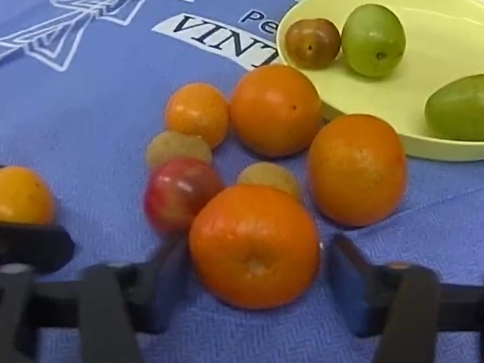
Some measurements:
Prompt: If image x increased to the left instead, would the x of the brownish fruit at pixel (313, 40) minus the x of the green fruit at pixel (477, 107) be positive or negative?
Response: positive

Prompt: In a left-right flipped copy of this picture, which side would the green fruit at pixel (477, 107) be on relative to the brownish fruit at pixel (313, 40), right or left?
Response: left

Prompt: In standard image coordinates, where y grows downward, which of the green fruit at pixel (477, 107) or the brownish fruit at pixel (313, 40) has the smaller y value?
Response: the brownish fruit

